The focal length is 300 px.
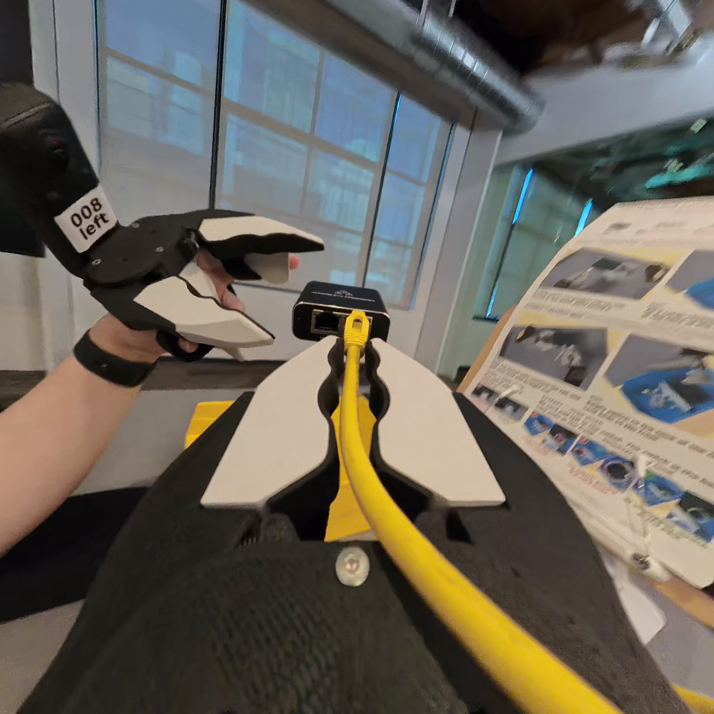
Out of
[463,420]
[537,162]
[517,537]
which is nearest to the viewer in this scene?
[517,537]

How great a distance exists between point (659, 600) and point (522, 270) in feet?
15.97

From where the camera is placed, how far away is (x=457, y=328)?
3.72 m

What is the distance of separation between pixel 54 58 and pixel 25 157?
114.08 inches

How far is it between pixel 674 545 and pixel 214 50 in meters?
3.35

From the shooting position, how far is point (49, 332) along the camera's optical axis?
6.309 feet

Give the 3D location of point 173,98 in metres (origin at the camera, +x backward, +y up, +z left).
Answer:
(-2.177, 1.880, 1.336)

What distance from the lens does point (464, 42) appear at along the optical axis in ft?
7.19

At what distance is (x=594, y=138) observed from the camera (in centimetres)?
236.1

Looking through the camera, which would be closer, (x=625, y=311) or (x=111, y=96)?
(x=625, y=311)

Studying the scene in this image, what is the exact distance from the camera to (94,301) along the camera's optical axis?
88.97 inches

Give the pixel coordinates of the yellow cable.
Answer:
[367,487]

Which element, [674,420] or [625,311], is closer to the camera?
[674,420]

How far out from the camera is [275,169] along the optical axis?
262.0cm

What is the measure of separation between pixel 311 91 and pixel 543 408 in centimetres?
323.9

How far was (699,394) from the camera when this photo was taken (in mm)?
276

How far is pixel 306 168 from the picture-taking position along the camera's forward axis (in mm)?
2733

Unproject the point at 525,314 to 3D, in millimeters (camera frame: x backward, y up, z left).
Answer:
(-437, 62, -246)
